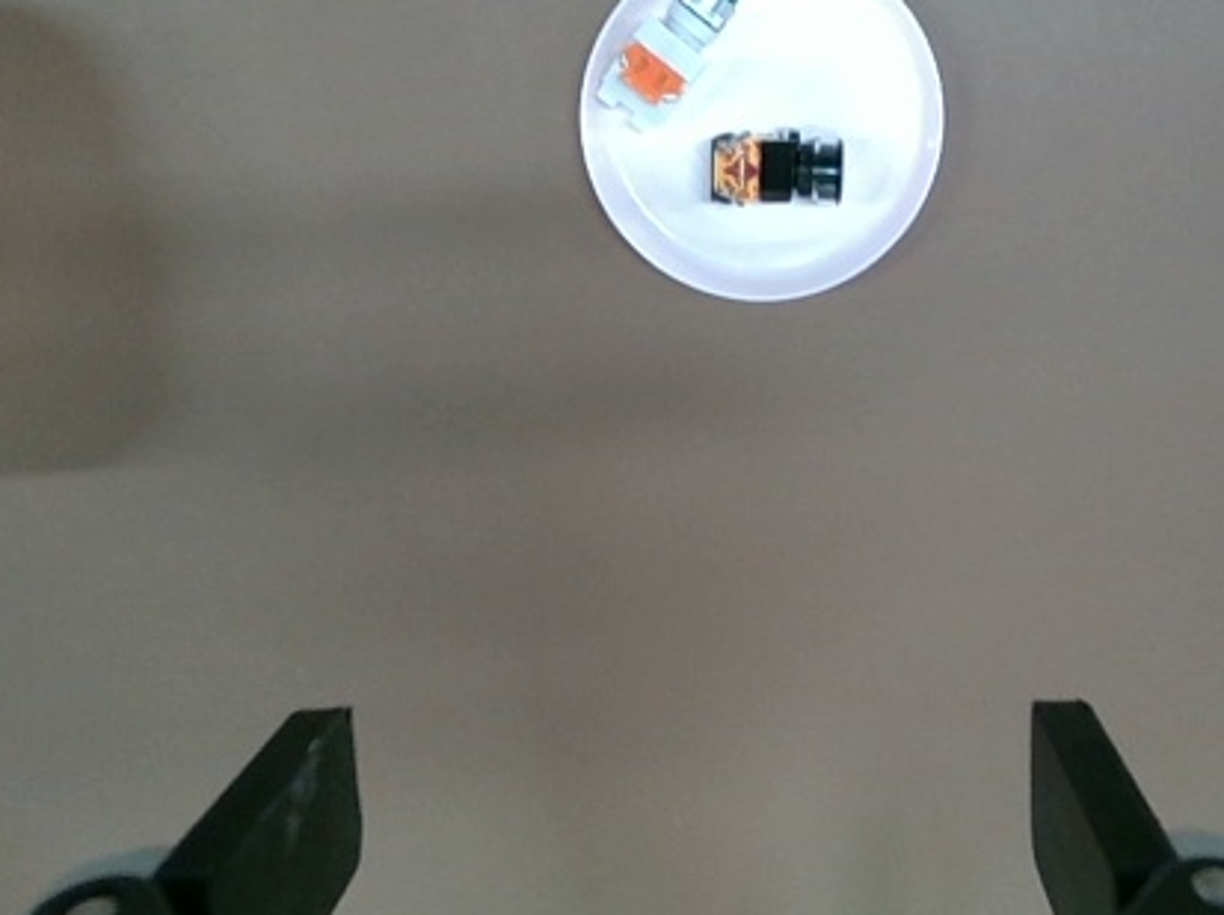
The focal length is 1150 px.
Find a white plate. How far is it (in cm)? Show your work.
Pixel: (825, 54)
Edges: (582, 118), (940, 118)
Apparent size = 940 - 582 = 358 px
Actual size ~ 18.3 cm
Depth = focal length * actual size / apparent size = 1150 * 18.3 / 358 = 58.8 cm
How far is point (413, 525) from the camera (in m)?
0.648
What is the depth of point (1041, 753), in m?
0.140
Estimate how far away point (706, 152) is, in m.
0.597
